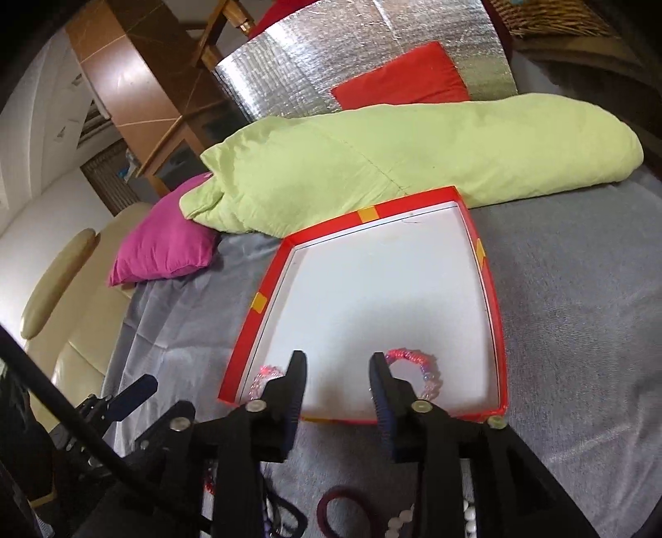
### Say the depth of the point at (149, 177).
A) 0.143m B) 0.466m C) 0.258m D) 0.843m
D)

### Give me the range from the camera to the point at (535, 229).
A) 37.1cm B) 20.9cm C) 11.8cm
B)

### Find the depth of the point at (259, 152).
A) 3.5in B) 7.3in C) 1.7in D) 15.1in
D)

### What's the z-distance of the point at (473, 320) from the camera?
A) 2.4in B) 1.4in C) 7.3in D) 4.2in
C)

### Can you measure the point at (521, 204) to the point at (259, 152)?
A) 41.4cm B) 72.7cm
A)

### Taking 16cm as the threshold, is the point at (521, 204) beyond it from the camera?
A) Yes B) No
A)

